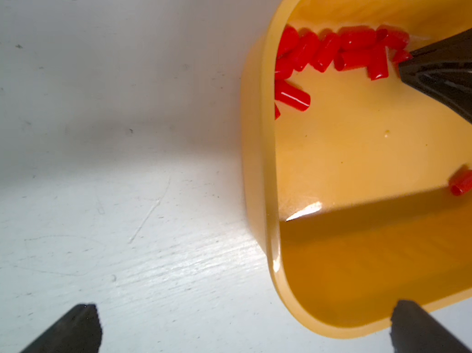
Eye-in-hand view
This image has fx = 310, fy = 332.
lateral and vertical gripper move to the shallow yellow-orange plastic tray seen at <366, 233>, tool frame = Right: 8.3 cm, then down: 6.3 cm.
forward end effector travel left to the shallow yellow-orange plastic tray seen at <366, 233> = 10.4 cm.
